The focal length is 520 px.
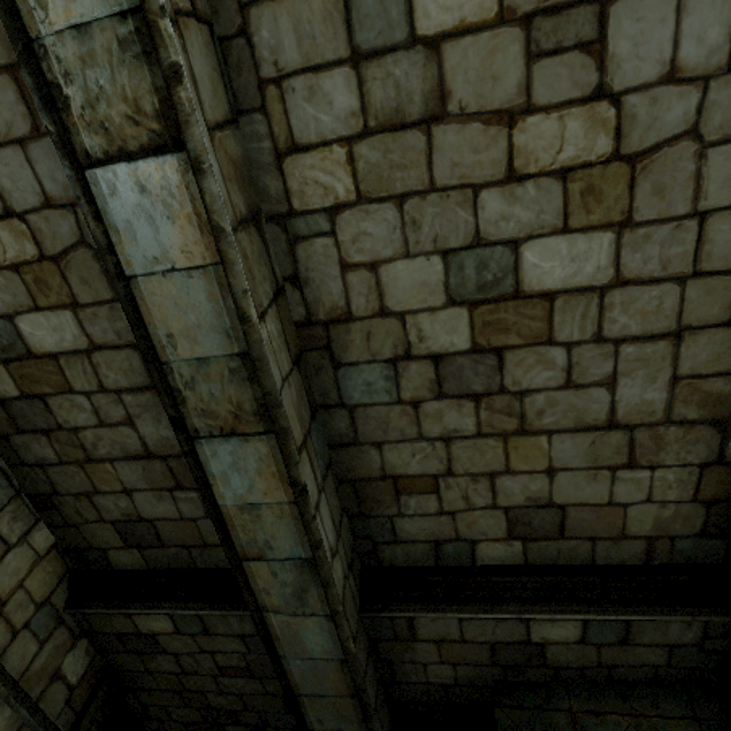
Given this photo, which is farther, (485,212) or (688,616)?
(688,616)

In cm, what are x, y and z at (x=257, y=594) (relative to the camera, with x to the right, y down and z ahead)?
(-85, 180, 397)

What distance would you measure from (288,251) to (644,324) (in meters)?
2.33

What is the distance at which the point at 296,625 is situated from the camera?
4.08 metres

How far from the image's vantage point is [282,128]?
10.1 feet

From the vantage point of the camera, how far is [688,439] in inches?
146

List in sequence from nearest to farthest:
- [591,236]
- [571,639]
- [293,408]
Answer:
[591,236] → [293,408] → [571,639]

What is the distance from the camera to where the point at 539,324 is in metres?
3.44

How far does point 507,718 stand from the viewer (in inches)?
178

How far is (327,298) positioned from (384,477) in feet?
5.31

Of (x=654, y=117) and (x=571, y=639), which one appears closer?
(x=654, y=117)

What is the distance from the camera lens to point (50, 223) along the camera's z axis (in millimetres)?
3549

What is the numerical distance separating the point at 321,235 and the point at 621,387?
89.7 inches

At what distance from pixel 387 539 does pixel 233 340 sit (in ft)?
8.41

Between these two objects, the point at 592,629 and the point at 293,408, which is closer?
the point at 293,408

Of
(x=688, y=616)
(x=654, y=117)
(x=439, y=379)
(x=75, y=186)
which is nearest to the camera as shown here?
(x=75, y=186)

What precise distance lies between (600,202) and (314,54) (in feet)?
5.90

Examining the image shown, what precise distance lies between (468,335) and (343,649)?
106 inches

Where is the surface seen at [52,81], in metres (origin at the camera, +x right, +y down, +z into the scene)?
(-1.48, -1.33, 2.46)

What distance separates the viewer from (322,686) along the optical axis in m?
4.42

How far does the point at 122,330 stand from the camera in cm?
390

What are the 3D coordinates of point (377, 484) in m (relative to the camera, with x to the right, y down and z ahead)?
(0.10, 1.01, 4.30)

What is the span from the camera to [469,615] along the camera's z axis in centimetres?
441
